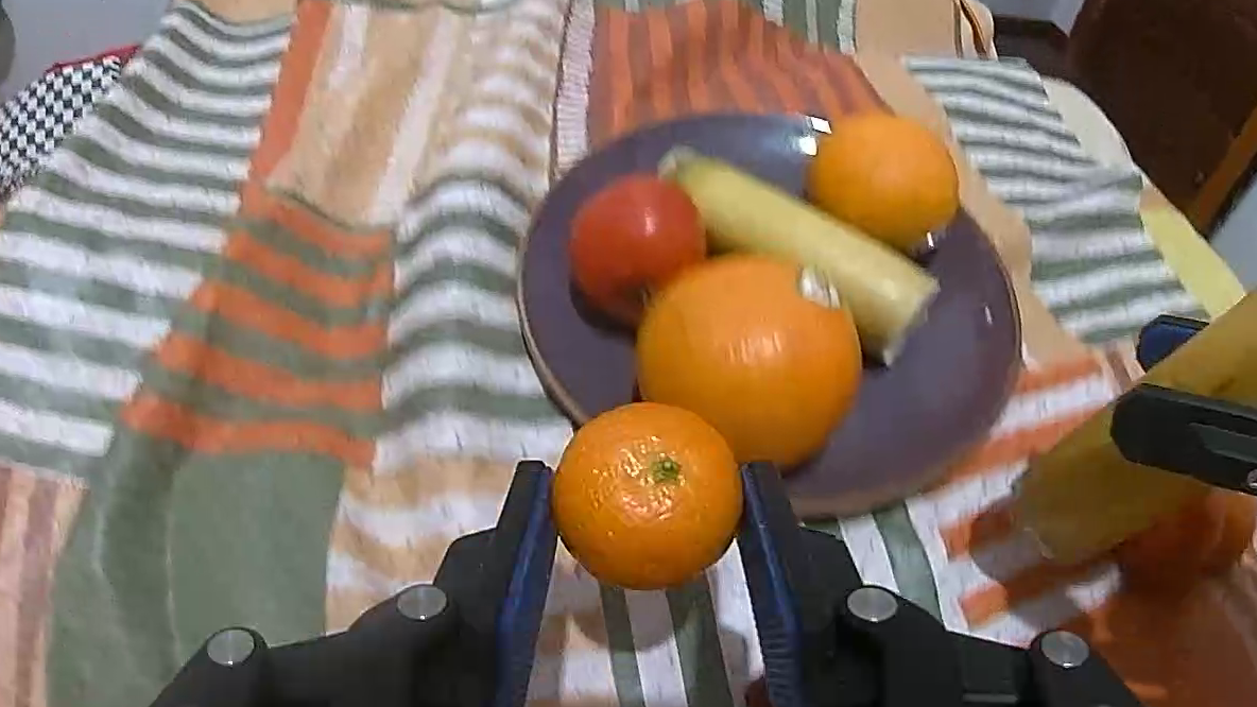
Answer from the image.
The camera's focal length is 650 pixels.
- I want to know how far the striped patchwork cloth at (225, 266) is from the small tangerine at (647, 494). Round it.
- approximately 19cm
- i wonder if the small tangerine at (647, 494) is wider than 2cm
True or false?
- true
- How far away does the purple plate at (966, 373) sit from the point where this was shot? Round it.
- approximately 22cm
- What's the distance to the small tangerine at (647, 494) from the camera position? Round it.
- approximately 10cm
